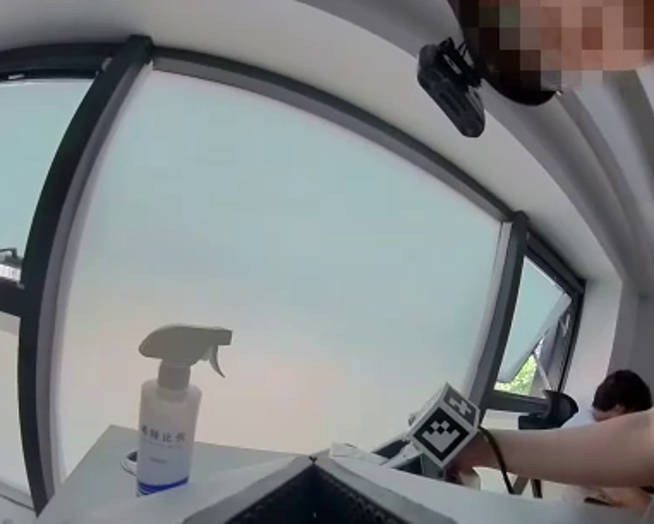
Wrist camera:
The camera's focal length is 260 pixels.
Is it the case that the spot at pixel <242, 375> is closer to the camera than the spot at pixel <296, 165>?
yes
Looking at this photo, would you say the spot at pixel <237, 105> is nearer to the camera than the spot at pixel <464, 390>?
yes
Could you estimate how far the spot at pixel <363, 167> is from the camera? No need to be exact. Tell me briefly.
That's 0.95 m.
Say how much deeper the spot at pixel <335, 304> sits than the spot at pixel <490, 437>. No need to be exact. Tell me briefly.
Approximately 0.59 m.
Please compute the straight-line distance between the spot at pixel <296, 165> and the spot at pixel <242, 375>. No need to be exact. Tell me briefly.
0.70 m
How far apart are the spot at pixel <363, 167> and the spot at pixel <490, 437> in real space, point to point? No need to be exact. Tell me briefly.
Best guess: 0.90 m.
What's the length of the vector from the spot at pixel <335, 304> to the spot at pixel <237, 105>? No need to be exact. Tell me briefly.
My estimate is 0.75 m.
